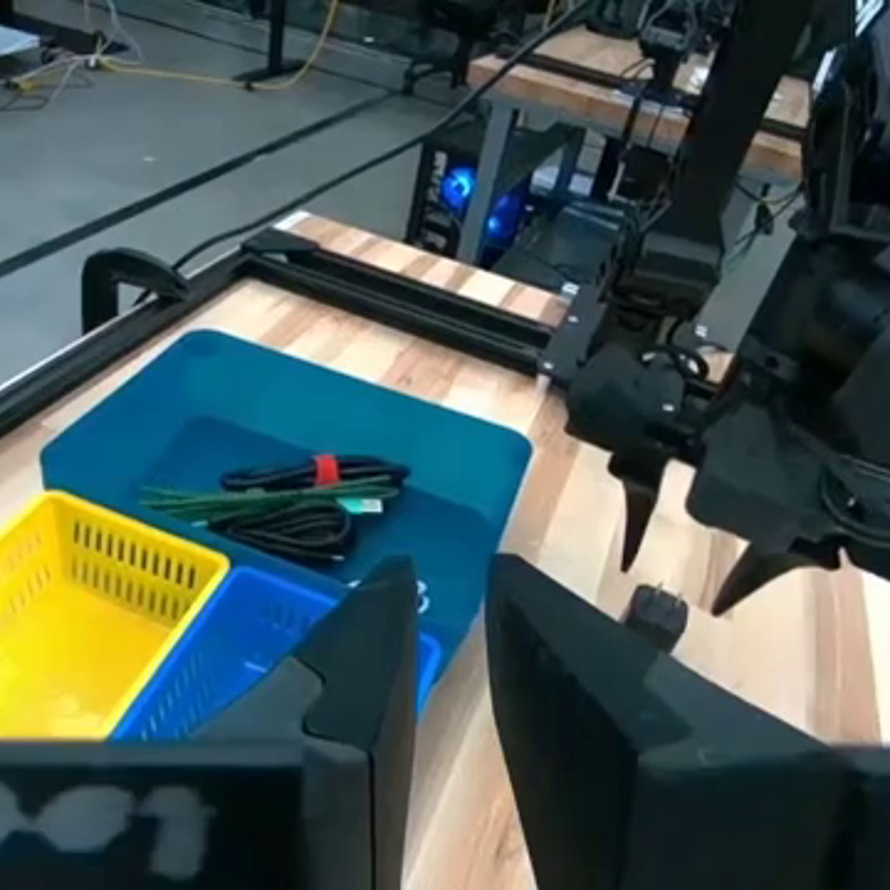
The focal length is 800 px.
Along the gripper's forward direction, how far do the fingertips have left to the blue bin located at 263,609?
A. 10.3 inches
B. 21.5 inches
A

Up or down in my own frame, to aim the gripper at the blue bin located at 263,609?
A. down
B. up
A

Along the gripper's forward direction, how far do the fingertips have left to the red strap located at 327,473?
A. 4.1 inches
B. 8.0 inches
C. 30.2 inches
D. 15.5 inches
D

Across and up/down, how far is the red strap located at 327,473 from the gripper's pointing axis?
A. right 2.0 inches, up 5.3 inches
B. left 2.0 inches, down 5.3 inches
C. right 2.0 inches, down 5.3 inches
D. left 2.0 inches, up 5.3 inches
B

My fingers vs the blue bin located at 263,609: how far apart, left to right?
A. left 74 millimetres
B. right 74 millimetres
A

